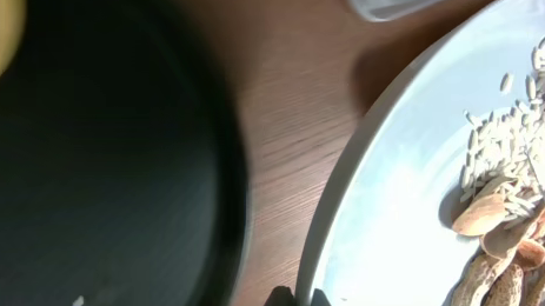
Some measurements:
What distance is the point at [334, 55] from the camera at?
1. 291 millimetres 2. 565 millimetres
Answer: 1.
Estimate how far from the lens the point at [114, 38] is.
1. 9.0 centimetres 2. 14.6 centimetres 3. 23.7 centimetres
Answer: 3.
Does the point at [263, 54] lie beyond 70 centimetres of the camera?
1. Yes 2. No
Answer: 2.
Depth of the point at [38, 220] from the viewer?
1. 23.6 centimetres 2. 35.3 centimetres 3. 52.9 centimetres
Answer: 1.
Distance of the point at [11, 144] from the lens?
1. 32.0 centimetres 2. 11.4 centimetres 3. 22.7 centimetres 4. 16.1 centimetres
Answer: 3.
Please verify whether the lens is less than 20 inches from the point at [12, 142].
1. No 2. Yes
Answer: 2.
